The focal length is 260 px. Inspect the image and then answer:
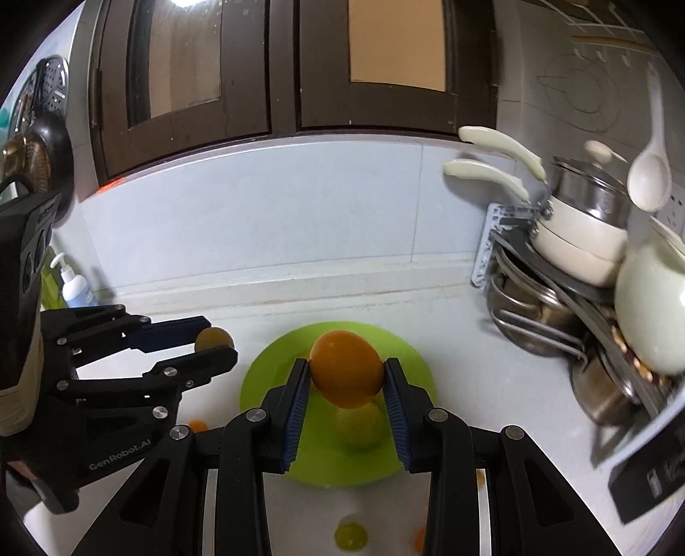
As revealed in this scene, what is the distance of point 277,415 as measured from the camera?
0.080 meters

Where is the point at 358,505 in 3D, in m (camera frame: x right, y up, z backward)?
(0.011, -0.200, -0.191)

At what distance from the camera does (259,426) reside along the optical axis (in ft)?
0.238

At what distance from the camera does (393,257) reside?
437 millimetres

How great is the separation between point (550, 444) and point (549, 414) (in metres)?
0.046

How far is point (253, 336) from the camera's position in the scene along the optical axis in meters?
0.376

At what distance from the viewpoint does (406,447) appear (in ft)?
0.228

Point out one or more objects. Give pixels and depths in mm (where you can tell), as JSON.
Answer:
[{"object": "green fruit", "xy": [358, 424], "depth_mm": 219}, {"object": "pump bottle", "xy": [77, 287]}]

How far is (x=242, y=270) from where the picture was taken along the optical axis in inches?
16.10

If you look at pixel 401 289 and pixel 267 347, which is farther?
pixel 401 289

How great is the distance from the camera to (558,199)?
0.831 ft

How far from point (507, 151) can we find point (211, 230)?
1.435 ft

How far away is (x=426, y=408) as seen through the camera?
0.271 feet

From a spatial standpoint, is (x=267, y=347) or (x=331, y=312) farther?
(x=331, y=312)

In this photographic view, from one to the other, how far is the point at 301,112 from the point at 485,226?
34.9 cm

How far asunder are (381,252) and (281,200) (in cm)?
18.1

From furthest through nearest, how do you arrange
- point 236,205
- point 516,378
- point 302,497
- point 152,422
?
point 236,205 → point 516,378 → point 302,497 → point 152,422

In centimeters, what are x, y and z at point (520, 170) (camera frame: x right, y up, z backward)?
(30.7, 21.8, -35.4)
